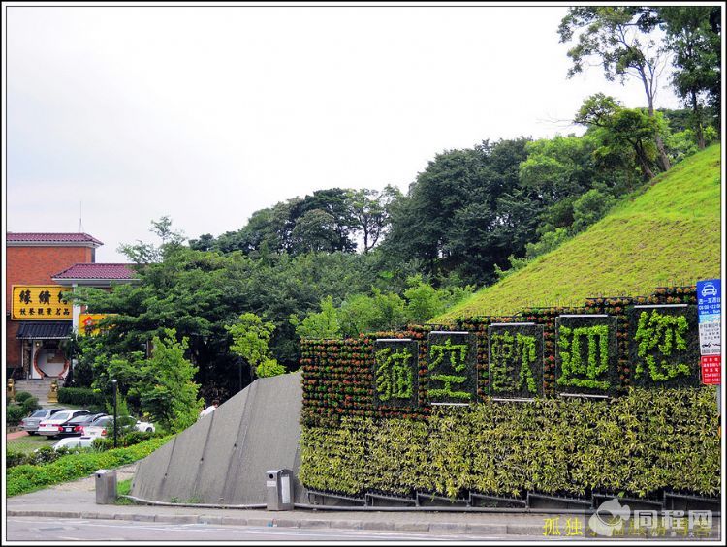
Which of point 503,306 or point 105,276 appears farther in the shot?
point 105,276

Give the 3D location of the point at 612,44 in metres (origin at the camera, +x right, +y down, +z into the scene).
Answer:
(9.86, -9.11, 33.91)

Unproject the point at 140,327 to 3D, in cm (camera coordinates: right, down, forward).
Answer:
(-1185, 288, 4534)

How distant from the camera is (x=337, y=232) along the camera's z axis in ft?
249

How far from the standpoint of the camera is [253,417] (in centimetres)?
2084

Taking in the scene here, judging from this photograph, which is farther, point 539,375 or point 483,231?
point 483,231

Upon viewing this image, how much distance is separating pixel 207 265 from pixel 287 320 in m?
10.1

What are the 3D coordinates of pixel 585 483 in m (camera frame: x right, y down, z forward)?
(3.85, 3.64, 14.80)

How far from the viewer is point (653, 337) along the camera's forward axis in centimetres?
1420

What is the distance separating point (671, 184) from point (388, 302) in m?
13.4

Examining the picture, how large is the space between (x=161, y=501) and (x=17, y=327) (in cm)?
3910

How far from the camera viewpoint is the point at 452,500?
1662cm

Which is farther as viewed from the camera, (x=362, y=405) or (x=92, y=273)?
(x=92, y=273)

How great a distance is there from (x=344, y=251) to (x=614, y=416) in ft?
203

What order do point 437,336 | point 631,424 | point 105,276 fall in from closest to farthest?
point 631,424 → point 437,336 → point 105,276

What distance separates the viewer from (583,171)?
44.1m

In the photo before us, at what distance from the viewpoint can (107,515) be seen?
20.4 metres

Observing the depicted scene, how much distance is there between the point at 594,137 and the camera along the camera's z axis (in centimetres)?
4047

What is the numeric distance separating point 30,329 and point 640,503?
49.7 m

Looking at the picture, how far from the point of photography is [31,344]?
58469 millimetres

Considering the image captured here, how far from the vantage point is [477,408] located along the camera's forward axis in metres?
16.3

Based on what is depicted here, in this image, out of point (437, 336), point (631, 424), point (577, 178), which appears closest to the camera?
point (631, 424)

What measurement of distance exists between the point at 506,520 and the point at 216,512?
23.9 ft
